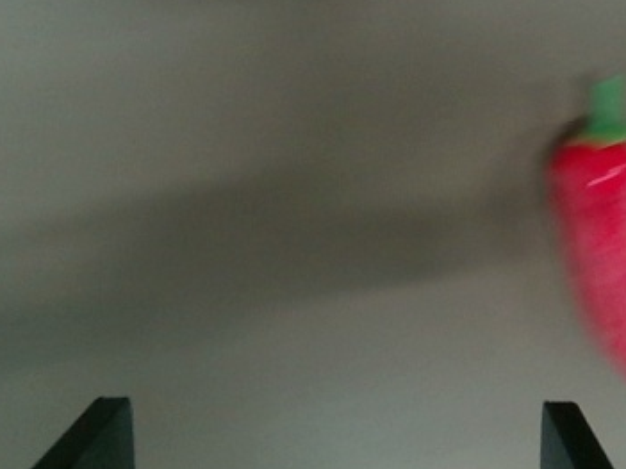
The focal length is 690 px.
Tell me whether the chili is left or right of the end effector.
Right
How far to go forward till I'm level with the chili in m?
Around 0.085 m
Vertical offset of the chili w.r.t. gripper axis, end-effector frame. Give it in m.
0.019 m up
